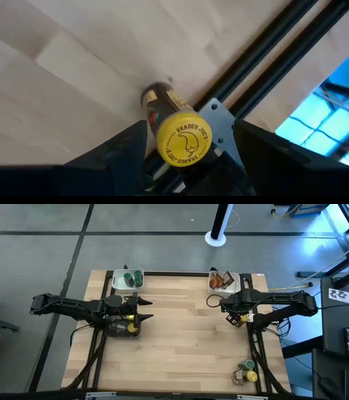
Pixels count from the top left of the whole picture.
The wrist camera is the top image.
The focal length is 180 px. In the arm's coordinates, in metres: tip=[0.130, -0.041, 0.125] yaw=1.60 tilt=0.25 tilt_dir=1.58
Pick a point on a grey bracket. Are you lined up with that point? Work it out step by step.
Grey bracket: at (218, 111)
Where the gripper would land: (154, 76)
Error right in the image ≈ 0.090 m
Error up in the image ≈ -0.054 m
Image right, in the arm's axes = (cos(yaw), sin(yaw)) = (cos(1.60), sin(1.60)) = (-0.029, 1.000)
Image up, in the arm's axes = (-sin(yaw), cos(yaw)) = (-1.000, -0.029)
Move = error right * image right + error up * image up = 0.090 * (-0.029, 1.000) + (-0.054) * (-1.000, -0.029) = (0.051, 0.092) m
Goal = tip + move = (0.130, -0.041) + (0.051, 0.092) = (0.181, 0.051) m
Length of the move = sqrt(0.051^2 + 0.092^2) = 0.105 m
Lined up (within 0.02 m)? 0.105 >= 0.02, so no
